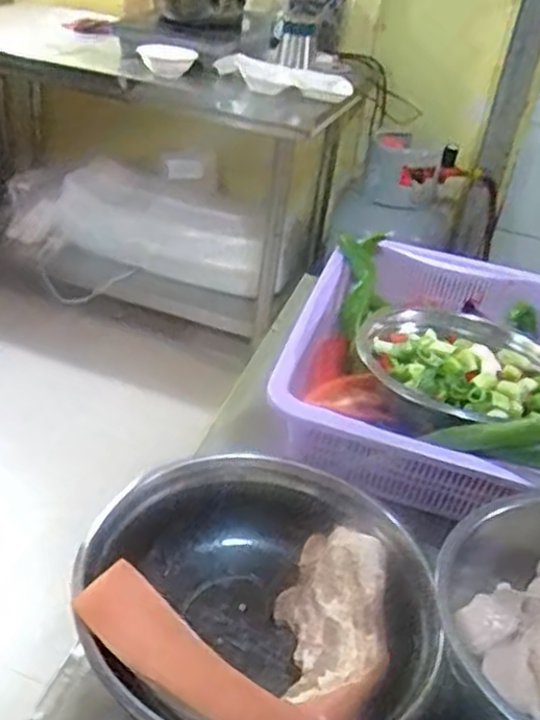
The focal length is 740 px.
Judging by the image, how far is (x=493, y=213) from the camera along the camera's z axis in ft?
6.73

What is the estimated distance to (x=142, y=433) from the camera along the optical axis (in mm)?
2118

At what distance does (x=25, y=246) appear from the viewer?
225.1 centimetres

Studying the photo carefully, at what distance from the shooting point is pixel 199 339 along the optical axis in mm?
2160

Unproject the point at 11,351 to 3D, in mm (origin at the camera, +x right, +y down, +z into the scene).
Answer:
(-777, -23, 2201)

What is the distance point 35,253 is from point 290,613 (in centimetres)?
189.2

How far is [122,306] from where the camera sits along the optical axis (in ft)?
7.25

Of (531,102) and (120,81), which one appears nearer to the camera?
(120,81)

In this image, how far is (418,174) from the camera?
77.15 inches

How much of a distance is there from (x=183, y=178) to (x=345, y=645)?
1.92 metres

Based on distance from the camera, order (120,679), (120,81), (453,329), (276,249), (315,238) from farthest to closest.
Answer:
(315,238) > (276,249) > (120,81) > (453,329) > (120,679)

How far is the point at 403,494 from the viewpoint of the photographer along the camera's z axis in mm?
689

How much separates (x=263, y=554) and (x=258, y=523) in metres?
0.03

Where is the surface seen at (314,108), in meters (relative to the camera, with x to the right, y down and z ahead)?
(0.098, -0.568, 1.762)

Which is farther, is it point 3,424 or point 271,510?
point 3,424

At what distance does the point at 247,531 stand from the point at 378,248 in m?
0.44

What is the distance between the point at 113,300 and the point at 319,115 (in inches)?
33.81

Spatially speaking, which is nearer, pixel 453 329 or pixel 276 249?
pixel 453 329

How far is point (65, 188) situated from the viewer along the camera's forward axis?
2.16m

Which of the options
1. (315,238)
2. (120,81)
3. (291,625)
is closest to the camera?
(291,625)

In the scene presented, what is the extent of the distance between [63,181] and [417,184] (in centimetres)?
99.9

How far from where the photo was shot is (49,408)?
2.18m

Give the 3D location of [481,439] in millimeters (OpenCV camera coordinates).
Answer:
(173, 66, 614)
